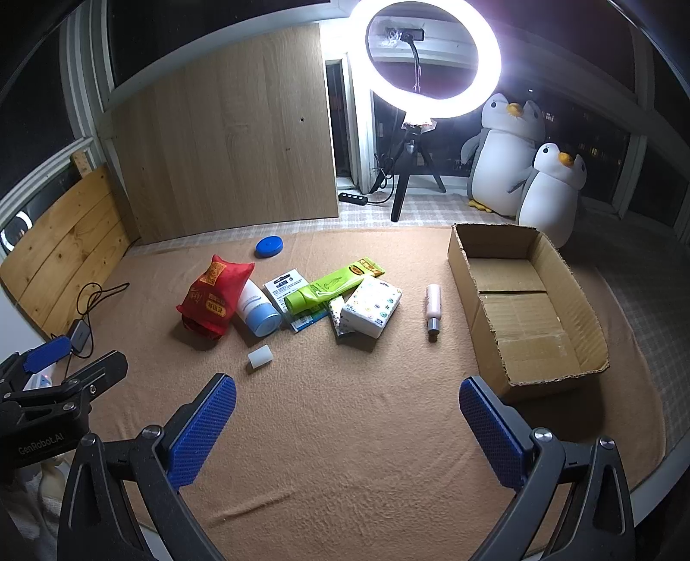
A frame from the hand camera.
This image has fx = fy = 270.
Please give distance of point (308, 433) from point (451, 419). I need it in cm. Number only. 15.2
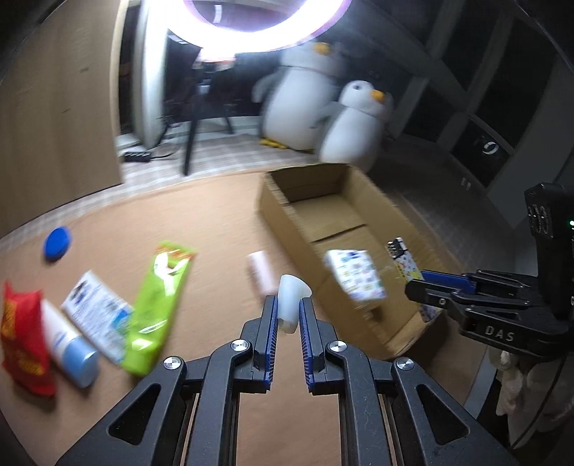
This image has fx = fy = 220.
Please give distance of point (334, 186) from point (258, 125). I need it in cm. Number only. 27.4
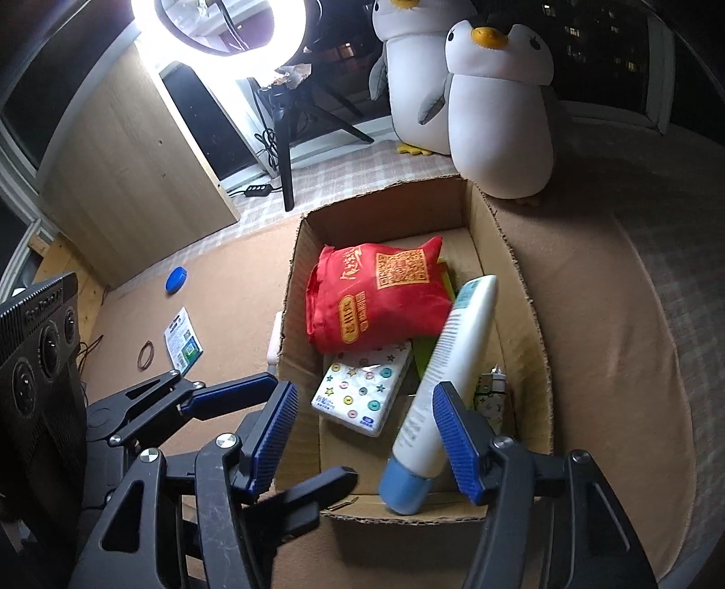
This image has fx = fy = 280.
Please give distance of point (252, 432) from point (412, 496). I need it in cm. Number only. 10.6
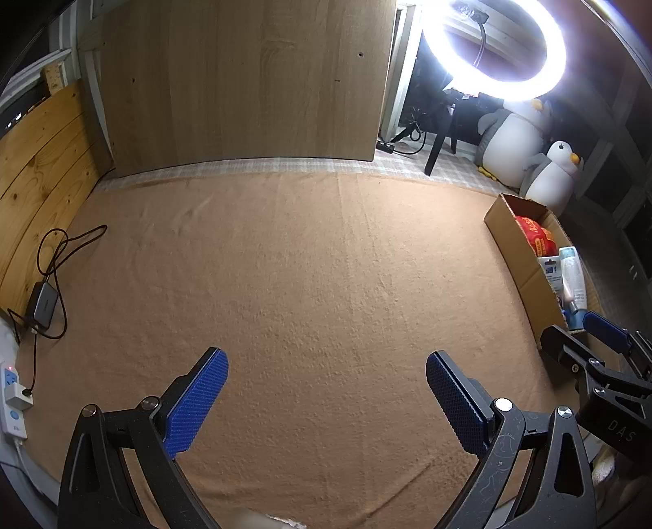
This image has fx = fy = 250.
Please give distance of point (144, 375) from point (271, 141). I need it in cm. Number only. 41.5
